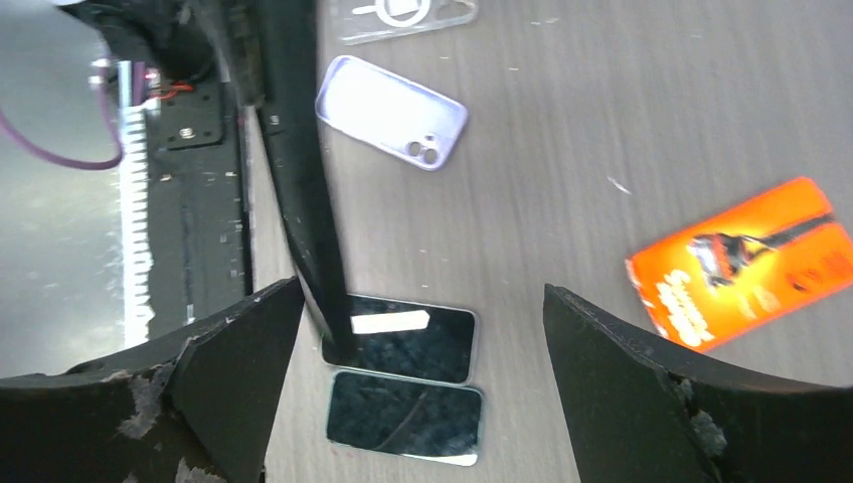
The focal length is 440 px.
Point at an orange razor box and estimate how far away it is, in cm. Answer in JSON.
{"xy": [744, 267], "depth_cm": 39.0}
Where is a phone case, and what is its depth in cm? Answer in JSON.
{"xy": [380, 108], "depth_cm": 45.3}
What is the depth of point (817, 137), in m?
0.420
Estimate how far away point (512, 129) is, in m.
0.442
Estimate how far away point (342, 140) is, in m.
0.454
